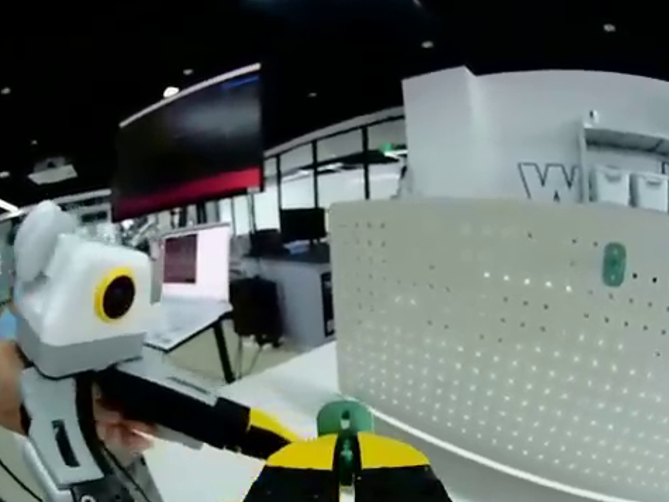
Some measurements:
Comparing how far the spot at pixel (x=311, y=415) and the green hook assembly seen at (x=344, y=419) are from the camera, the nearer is the green hook assembly seen at (x=344, y=419).
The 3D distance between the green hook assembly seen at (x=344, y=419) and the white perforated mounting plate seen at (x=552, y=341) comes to 0.282 m.
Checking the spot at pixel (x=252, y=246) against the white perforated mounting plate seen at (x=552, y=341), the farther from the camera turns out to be the spot at pixel (x=252, y=246).
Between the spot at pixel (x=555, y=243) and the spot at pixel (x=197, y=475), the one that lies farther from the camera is the spot at pixel (x=197, y=475).
